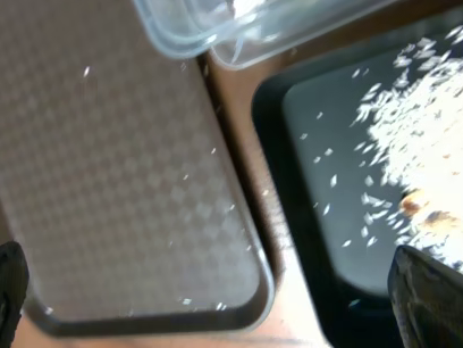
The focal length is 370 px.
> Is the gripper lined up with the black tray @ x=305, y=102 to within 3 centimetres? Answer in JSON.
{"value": false}
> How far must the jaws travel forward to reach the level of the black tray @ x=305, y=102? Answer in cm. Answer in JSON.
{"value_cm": 16}
